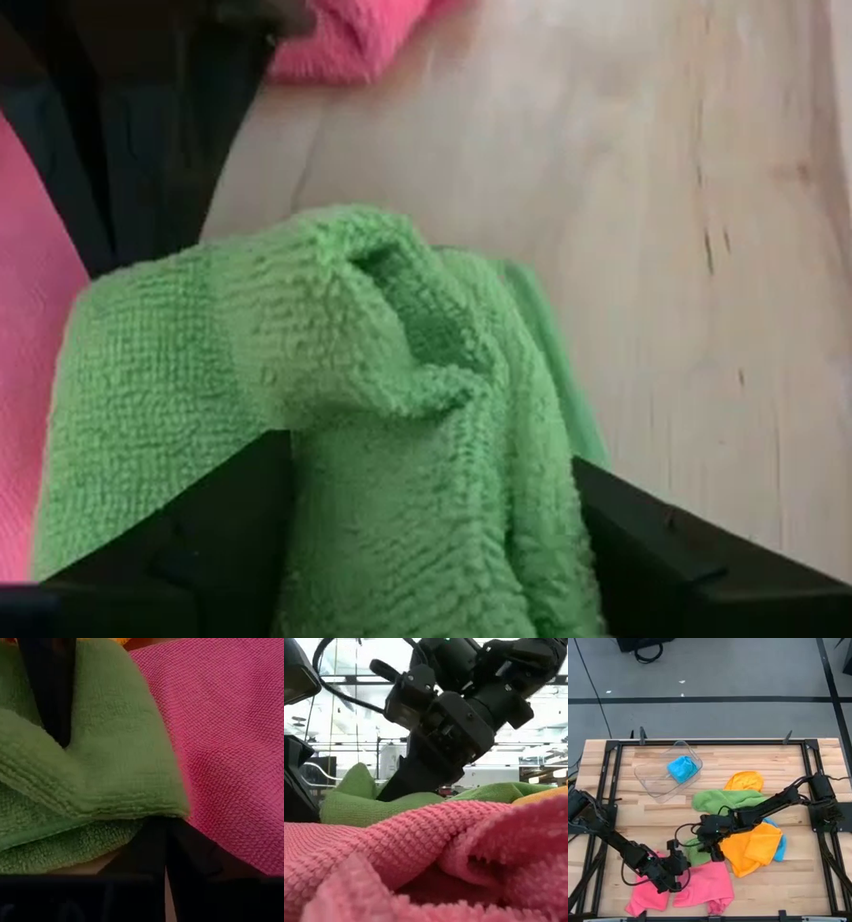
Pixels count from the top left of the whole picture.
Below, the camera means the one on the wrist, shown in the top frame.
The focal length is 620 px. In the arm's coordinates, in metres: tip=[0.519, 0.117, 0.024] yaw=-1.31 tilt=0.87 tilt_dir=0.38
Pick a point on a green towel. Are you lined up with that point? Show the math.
Green towel: pixel (391, 440)
Spot straight below the gripper: (406, 452)
Gap right in the picture ~ -0.002 m
Gap up in the picture ~ -0.006 m
Picture right, in the arm's axes = (cos(yaw), sin(yaw)) = (cos(-1.31), sin(-1.31)) = (0.258, -0.966)
Picture up, in the arm's axes = (-sin(yaw), cos(yaw)) = (0.966, 0.258)
Move = gap right * picture right + gap up * picture up = -0.002 * (0.258, -0.966) + (-0.006) * (0.966, 0.258) = (-0.006, 0.000) m
New position = tip + move = (0.519, 0.117) + (-0.006, 0.000) = (0.513, 0.117) m
Distance to move = sqrt((-0.006)**2 + 0.000**2) = 0.006 m
Lined up (within 0.02 m)? 0.006 < 0.02, so yes
